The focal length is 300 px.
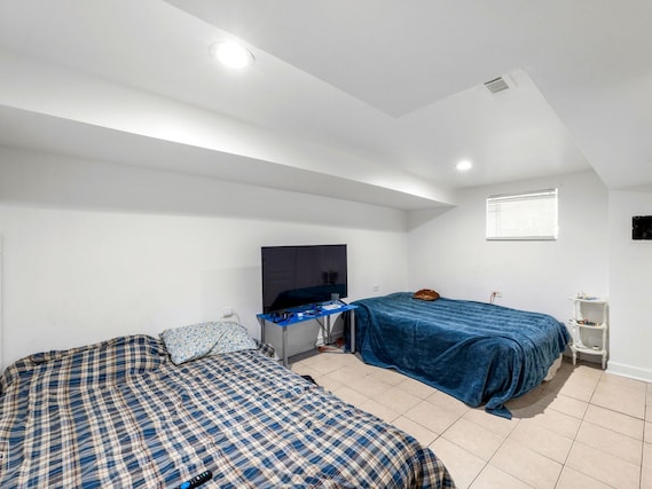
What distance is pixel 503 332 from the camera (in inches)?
112

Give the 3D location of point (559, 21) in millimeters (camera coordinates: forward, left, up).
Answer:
(860, -682, 652)

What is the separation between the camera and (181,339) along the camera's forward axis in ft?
8.14

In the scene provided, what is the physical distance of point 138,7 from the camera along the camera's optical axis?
1165 millimetres

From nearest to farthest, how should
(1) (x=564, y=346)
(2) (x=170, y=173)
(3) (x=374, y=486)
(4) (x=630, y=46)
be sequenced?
(4) (x=630, y=46) → (3) (x=374, y=486) → (2) (x=170, y=173) → (1) (x=564, y=346)

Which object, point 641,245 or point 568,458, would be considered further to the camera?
point 641,245

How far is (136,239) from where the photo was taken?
2.57m

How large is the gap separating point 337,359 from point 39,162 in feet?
11.0

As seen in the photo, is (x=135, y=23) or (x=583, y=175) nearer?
(x=135, y=23)

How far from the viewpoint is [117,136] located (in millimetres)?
1851

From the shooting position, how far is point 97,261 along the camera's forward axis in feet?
7.82

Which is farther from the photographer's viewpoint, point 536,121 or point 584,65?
point 536,121

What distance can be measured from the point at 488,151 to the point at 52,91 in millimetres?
3255

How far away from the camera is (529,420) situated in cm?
242

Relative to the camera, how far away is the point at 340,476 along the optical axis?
1187 millimetres

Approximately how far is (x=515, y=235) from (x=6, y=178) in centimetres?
524

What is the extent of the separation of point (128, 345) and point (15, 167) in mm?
1478

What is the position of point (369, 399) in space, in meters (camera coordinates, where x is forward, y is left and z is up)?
(2.76, -0.41, -1.44)

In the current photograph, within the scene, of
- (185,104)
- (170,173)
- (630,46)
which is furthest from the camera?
(170,173)

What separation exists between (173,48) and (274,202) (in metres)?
2.14

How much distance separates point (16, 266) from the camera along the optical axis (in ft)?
6.84

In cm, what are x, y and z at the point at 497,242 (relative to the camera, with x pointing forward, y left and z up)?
(423, -246, 3)

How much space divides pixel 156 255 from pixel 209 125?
1.31 m
